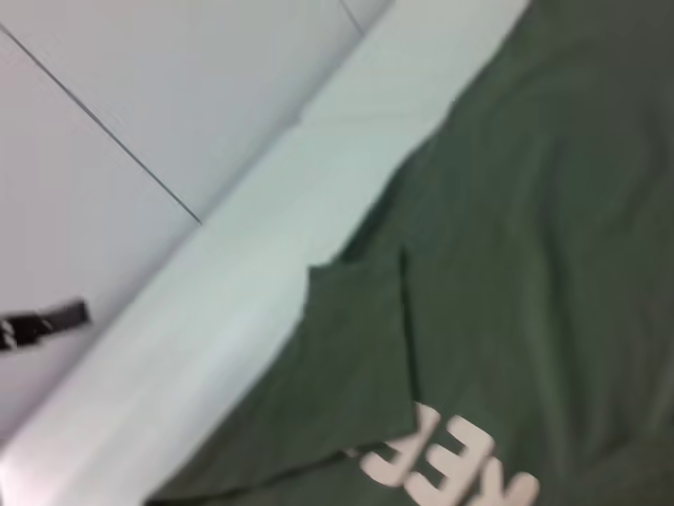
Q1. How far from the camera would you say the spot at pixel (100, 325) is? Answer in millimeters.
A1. 875 millimeters

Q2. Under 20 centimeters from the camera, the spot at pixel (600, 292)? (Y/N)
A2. N

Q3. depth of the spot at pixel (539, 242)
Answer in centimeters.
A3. 42.7 centimeters

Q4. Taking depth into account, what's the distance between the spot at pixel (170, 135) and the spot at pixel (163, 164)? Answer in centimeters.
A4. 4.2 centimeters

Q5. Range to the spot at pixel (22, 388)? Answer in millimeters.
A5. 845 millimeters

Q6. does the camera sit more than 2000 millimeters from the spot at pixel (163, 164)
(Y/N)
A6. N

